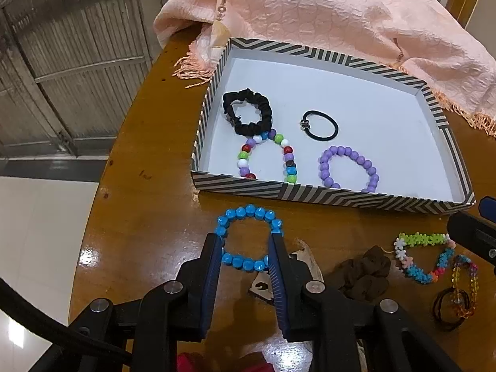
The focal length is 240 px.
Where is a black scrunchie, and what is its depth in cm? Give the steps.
Location: (253, 129)
Edges: (227, 116), (271, 108)
Apparent span = √((271 - 227)² + (116 - 108)²) = 45 px
True span ≈ 5.1 cm
Depth = focal length × true span / apparent span = 240 × 5.1 / 45 = 27.2 cm
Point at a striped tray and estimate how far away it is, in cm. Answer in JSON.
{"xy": [204, 181], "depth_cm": 21.0}
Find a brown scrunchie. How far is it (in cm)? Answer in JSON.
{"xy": [361, 278], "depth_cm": 17.5}
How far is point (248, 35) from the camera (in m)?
0.362
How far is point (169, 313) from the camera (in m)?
0.067
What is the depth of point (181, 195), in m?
0.231
